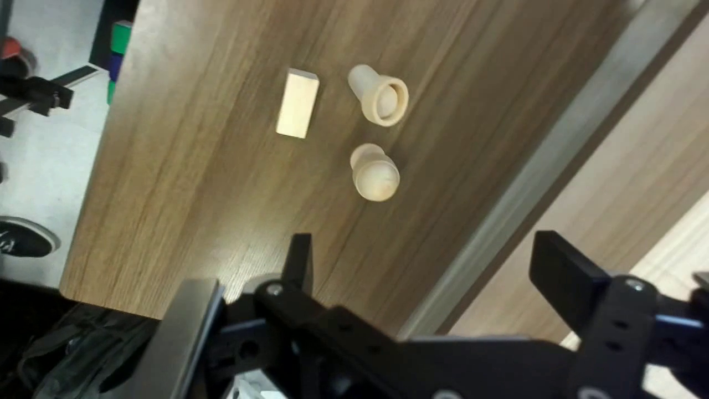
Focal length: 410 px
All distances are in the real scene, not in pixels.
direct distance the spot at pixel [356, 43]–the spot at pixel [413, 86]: 77 mm.
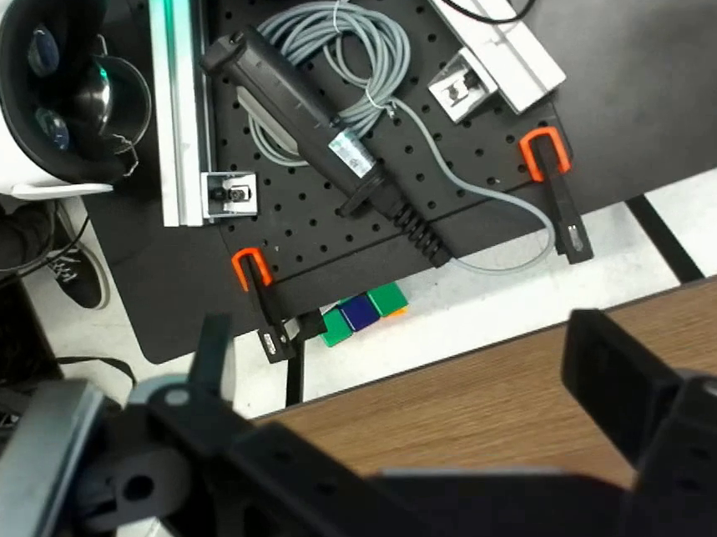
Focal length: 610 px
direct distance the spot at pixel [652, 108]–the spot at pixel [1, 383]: 1330 mm.
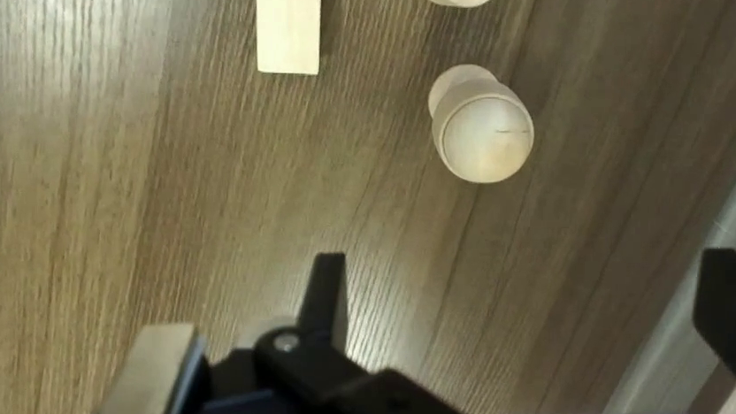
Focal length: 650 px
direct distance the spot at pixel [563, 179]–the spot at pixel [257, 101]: 184 mm.
